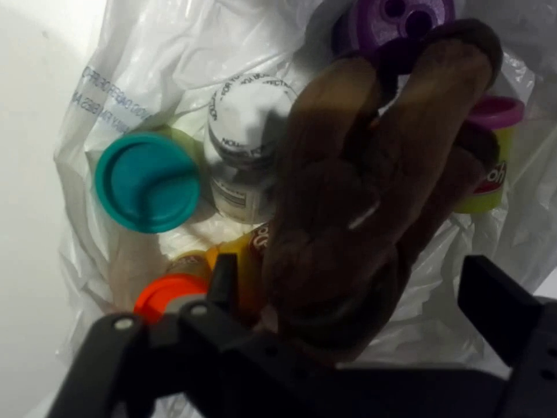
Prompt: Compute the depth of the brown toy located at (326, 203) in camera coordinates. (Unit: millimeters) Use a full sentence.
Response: From where the picture was taken, the brown toy located at (326, 203) is about 150 millimeters away.

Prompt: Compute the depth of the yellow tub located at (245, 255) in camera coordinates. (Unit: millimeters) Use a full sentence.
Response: From where the picture was taken, the yellow tub located at (245, 255) is about 241 millimeters away.

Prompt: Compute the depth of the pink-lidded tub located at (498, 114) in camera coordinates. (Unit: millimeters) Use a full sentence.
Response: From where the picture was taken, the pink-lidded tub located at (498, 114) is about 211 millimeters away.

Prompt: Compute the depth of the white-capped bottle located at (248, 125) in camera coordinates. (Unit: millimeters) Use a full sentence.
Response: From where the picture was taken, the white-capped bottle located at (248, 125) is about 203 millimeters away.

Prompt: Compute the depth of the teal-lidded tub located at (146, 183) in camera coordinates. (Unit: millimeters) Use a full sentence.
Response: From where the picture was taken, the teal-lidded tub located at (146, 183) is about 209 millimeters away.

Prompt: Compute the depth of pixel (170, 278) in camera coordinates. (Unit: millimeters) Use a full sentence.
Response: From where the picture was taken, pixel (170, 278) is about 228 millimeters away.

